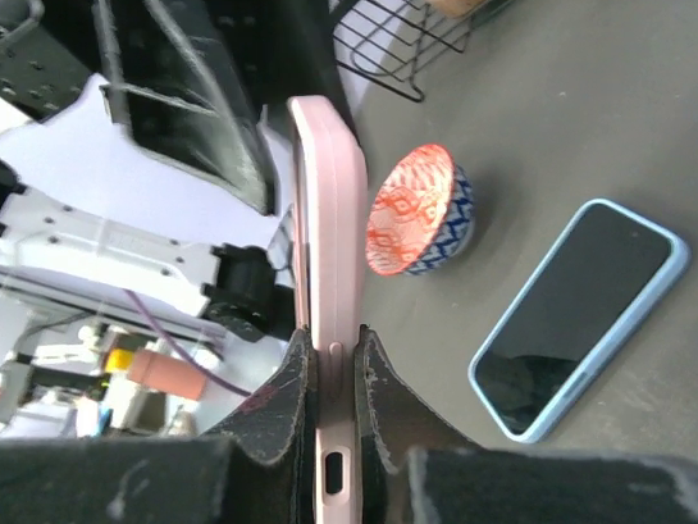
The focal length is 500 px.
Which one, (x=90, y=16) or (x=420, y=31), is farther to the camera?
(x=420, y=31)

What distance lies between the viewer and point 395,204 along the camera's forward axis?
473 millimetres

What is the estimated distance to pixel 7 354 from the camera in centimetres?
80.5

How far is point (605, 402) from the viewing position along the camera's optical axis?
27.4 centimetres

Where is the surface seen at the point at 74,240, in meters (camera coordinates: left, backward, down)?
(0.254, -0.465, -0.020)

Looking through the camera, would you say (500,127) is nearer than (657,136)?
No

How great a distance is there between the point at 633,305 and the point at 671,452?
76 millimetres

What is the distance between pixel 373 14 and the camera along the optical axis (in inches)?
29.40

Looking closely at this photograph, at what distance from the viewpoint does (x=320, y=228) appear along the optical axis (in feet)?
0.36

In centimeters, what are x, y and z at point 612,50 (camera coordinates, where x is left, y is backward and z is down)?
(-18.9, -35.7, -15.1)

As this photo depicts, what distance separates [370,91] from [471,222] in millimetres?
391

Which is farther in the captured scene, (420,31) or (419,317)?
(420,31)

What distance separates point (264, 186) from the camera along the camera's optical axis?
15.3 centimetres

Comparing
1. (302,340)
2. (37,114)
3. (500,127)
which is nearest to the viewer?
(302,340)

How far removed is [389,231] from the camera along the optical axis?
18.50 inches

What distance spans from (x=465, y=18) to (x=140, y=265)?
0.42 meters

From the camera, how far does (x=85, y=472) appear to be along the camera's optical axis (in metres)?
0.03

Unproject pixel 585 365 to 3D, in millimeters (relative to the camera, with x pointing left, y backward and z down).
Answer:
(-134, -280, 59)

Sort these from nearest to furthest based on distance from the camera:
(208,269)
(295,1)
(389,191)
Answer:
(295,1) < (389,191) < (208,269)

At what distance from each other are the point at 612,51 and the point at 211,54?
12.53 inches

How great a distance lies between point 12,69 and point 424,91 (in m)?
0.43

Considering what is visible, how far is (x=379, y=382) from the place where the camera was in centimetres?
10.1

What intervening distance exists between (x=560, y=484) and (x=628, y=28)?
0.41 m
